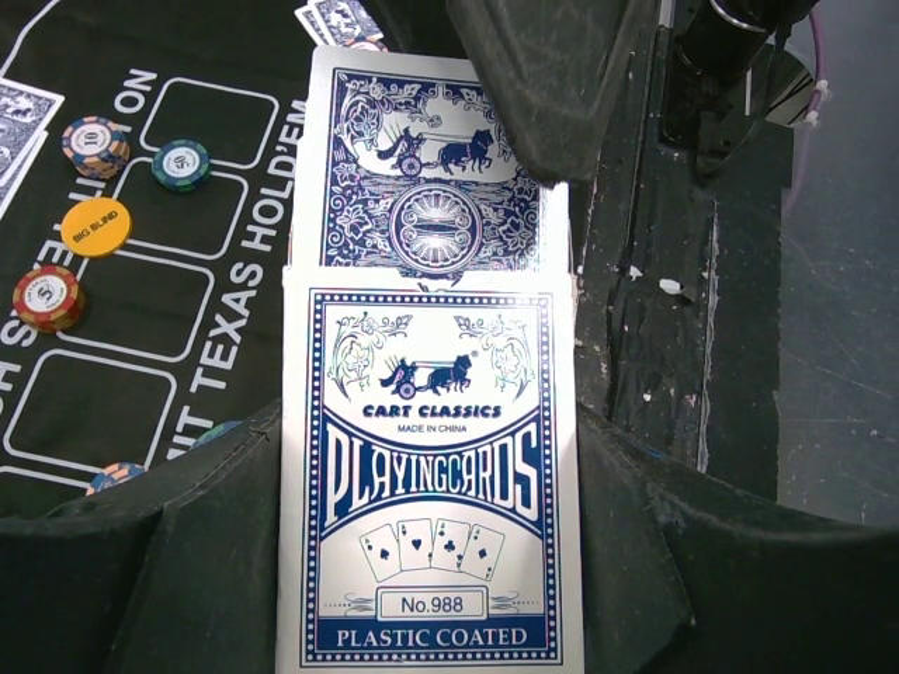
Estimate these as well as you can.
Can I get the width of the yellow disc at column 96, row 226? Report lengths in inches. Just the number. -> 2
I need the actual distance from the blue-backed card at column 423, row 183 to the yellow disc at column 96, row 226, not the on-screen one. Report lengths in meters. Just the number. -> 0.36
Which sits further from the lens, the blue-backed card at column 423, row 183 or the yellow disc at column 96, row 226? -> yellow disc
